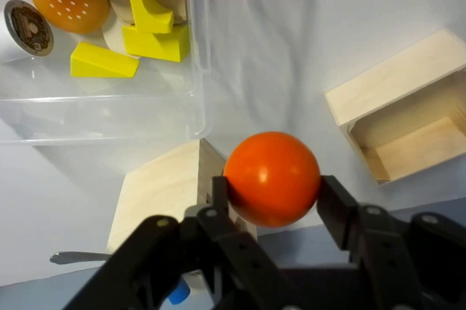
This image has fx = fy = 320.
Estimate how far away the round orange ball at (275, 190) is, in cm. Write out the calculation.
True span: about 4.9 cm
Edge pixels: (262, 132), (283, 226)
Span in the image = sqrt((283 - 262)^2 + (226 - 132)^2) = 96 px
Distance = focal length * true span / span in the image = 320 * 4.9 / 96 = 16.3 cm
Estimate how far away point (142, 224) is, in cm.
11.5
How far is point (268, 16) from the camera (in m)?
0.313
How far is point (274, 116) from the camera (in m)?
0.397
